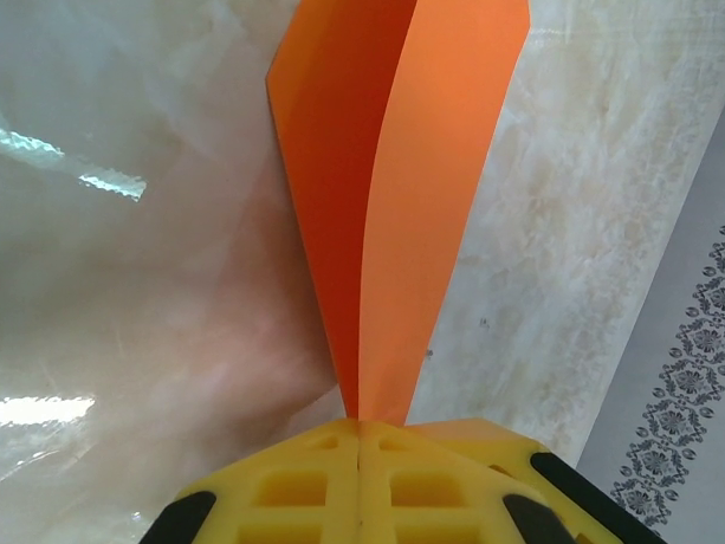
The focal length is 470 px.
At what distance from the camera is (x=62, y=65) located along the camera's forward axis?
3.23 inches

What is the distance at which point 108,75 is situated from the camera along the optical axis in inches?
3.45

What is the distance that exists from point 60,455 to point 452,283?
15.7 cm

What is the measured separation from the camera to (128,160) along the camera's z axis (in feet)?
0.312

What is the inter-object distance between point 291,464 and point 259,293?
6.7cm

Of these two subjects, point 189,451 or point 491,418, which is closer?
point 189,451

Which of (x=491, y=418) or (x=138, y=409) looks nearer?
(x=138, y=409)

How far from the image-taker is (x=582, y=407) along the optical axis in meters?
0.509

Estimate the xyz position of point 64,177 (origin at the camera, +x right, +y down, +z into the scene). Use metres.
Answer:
(-0.057, -0.018, 0.088)

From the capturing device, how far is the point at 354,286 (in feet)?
0.347

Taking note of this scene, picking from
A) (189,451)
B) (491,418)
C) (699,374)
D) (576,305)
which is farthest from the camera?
(699,374)

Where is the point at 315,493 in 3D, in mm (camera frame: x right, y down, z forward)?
(-7, 35, 72)

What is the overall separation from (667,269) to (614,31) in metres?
0.509

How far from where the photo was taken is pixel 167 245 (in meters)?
0.107

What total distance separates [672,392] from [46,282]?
744 mm

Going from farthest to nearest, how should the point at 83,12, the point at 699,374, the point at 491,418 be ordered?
the point at 699,374
the point at 491,418
the point at 83,12

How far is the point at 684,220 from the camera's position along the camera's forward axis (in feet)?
2.138

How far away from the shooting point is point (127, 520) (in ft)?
0.400

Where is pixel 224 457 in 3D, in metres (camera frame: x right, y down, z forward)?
(-0.042, 0.057, 0.141)

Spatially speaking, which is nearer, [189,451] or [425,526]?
[425,526]

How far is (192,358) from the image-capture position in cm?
12.1
